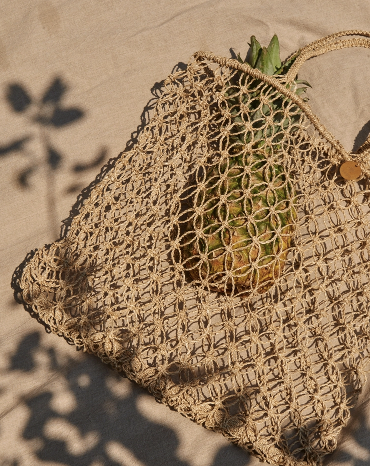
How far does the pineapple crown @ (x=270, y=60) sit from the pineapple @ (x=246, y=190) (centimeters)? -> 15.6 cm
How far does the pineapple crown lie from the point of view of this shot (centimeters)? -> 62.8 cm
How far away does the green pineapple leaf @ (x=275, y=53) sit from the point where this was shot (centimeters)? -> 62.9 cm
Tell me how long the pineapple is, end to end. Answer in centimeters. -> 28.9 cm
